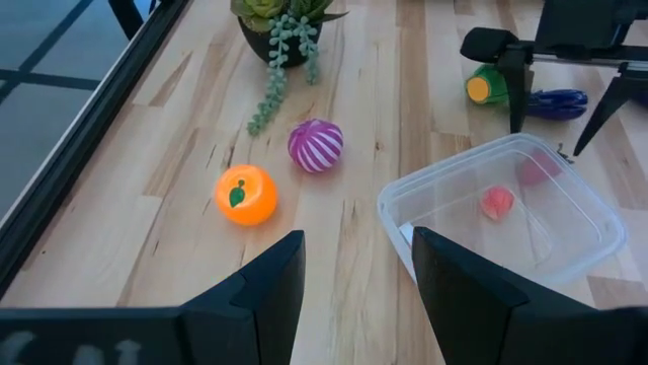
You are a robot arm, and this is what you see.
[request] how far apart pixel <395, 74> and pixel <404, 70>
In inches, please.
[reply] 0.6 inches.
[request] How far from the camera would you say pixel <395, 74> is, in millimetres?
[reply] 417 millimetres.
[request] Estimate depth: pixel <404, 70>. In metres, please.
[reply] 0.422 metres.
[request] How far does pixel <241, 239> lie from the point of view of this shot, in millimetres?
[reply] 300 millimetres.
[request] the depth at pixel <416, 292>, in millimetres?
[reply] 276 millimetres.
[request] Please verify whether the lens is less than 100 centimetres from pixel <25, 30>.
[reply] No.
